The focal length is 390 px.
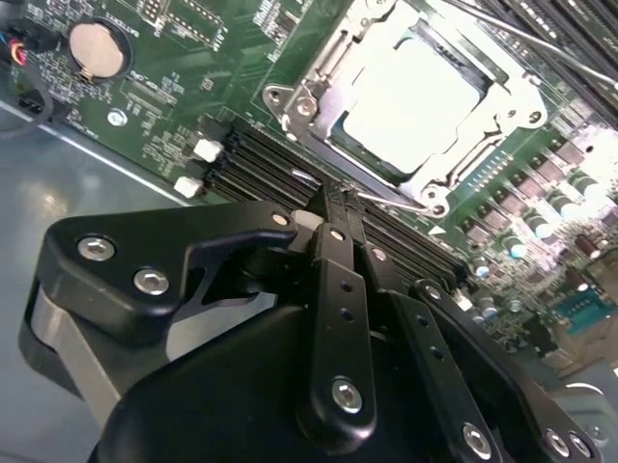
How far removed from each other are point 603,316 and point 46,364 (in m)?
0.25

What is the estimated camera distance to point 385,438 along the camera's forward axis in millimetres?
66

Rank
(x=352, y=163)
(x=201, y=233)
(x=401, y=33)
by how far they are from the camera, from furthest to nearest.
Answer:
1. (x=352, y=163)
2. (x=401, y=33)
3. (x=201, y=233)

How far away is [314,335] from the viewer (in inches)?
2.87

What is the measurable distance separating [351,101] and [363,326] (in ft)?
0.33

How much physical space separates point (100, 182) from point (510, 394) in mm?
164

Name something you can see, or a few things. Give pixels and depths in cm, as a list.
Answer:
- coin battery (95,50): 14.5 cm
- cpu cover (319,96): 15.3 cm

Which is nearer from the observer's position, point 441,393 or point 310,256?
point 441,393

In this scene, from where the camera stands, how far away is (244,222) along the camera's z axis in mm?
101

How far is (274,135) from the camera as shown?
16.8 centimetres

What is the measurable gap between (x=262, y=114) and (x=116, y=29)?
63mm

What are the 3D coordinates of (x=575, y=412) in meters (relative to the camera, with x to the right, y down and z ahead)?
(0.129, 0.088, 0.182)

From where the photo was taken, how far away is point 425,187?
17.3 centimetres

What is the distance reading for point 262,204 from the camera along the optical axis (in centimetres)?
11.3

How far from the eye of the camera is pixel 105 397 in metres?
0.06

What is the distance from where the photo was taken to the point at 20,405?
0.771ft

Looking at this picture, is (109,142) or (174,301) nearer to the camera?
(174,301)

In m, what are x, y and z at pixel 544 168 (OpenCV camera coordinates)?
(0.103, -0.027, 0.165)
